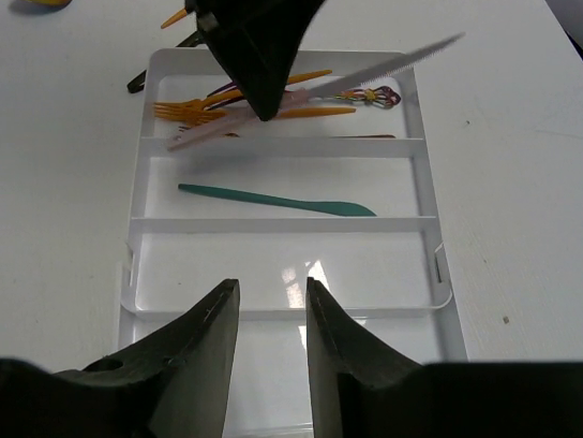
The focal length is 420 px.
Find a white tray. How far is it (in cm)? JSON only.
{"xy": [380, 264], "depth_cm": 37.9}
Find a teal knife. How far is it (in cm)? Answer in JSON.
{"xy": [347, 209], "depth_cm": 39.5}
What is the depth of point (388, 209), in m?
0.398
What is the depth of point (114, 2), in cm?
48.0
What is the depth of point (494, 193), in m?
0.414
